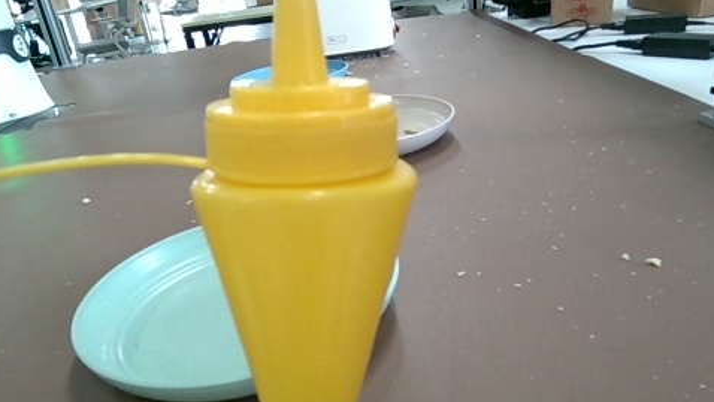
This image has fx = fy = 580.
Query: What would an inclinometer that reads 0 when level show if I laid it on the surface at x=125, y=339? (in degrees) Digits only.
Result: 23
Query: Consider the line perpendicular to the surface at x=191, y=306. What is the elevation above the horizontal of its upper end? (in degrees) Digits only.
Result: 88
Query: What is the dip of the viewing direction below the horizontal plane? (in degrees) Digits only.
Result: 23
